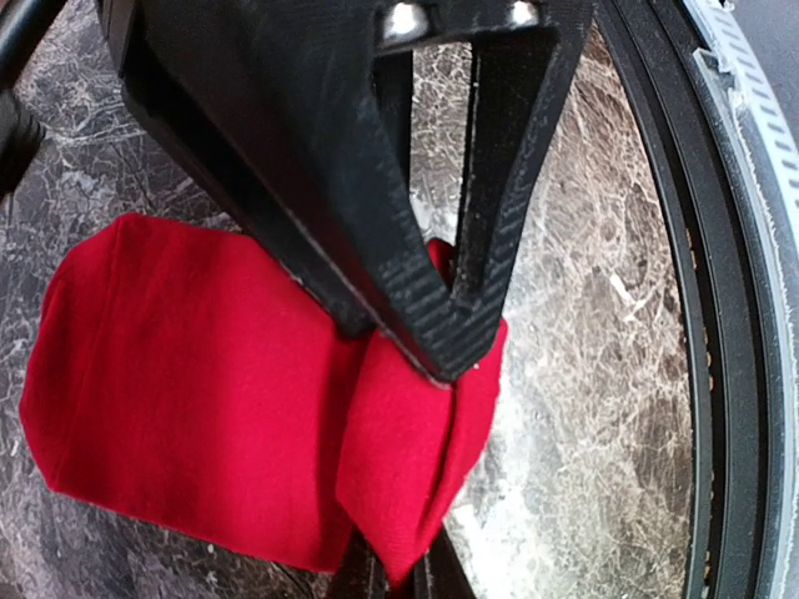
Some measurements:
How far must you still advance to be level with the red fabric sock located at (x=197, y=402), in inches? about 0.7 in
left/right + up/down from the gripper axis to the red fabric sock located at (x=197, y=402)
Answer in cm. 4.9 cm to the left, then 2.2 cm up
